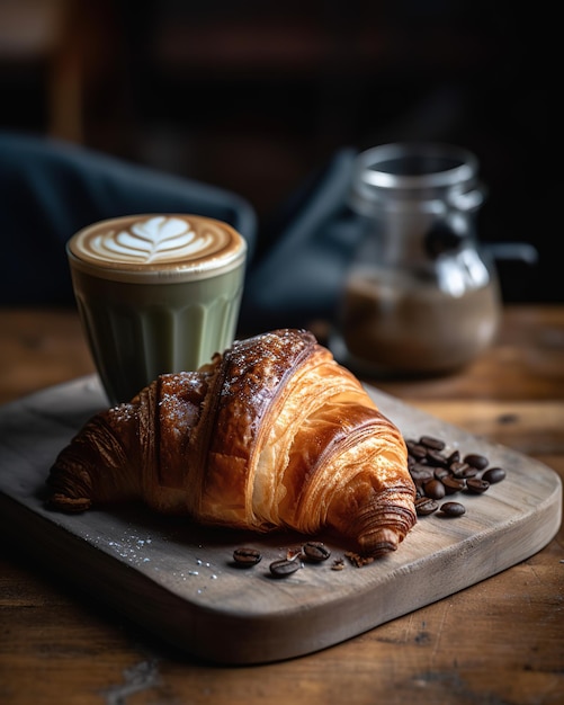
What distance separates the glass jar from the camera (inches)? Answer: It's about 35.5 inches away.
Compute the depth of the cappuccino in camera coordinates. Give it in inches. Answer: Roughly 29.5 inches.
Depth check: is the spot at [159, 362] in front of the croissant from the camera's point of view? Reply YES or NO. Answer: NO
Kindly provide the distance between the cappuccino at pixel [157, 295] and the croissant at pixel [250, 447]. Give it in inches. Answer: Somewhere around 4.3 inches.
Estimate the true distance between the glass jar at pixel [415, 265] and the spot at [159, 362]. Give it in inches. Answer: Around 7.3 inches, point to point.
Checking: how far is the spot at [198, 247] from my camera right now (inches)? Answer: Close to 30.2 inches.
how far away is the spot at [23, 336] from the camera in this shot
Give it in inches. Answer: It's roughly 38.4 inches from the lens.
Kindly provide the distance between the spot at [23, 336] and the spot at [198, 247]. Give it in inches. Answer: I get 9.5 inches.
